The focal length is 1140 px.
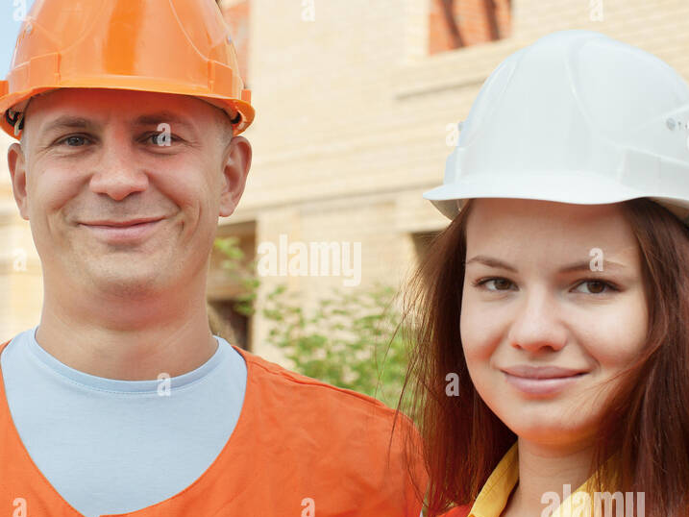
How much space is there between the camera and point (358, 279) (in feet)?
34.6

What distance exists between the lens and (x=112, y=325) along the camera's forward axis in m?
2.40

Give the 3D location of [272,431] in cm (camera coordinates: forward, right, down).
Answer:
(247, -16, 38)

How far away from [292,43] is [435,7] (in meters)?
1.57

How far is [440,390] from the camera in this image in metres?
2.44

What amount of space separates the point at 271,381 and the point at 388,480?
0.35 m

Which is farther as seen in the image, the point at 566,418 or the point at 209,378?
the point at 209,378

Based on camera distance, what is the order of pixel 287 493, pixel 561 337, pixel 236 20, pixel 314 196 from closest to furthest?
1. pixel 561 337
2. pixel 287 493
3. pixel 314 196
4. pixel 236 20

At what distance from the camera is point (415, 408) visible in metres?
2.74

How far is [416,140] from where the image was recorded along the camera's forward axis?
1034 cm

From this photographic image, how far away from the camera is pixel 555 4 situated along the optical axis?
9.39 meters

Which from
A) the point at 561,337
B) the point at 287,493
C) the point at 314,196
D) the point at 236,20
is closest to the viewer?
the point at 561,337

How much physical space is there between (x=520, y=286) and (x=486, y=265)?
0.07 metres

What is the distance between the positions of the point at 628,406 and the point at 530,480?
0.30 metres

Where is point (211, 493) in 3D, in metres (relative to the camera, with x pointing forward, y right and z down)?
(2.28, -0.27, 0.48)

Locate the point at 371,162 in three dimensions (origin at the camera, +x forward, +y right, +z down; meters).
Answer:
(10.69, 0.25, -0.89)

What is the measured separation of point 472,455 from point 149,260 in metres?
0.79

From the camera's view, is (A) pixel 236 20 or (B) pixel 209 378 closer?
(B) pixel 209 378

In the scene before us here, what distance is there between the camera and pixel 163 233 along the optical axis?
2386mm

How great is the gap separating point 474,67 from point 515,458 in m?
7.86

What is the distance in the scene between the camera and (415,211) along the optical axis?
33.0 ft

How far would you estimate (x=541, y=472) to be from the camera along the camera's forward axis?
2.13 m

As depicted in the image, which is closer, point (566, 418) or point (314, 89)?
point (566, 418)
